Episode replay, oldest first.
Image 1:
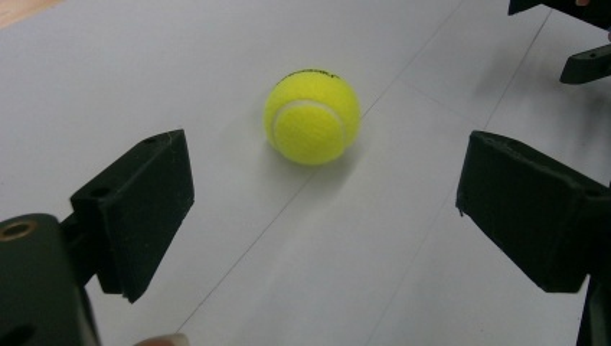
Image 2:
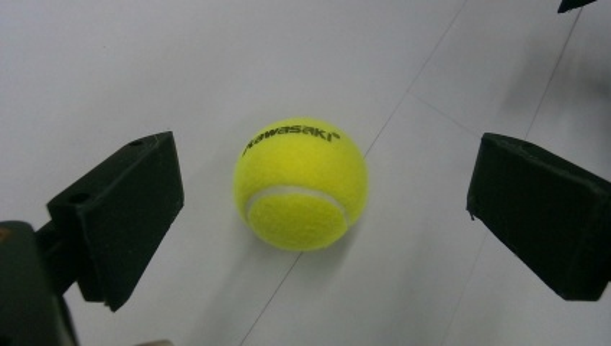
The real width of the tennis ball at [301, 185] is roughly 6.1 centimetres.
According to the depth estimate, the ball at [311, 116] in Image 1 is 19.2 centimetres from the camera.
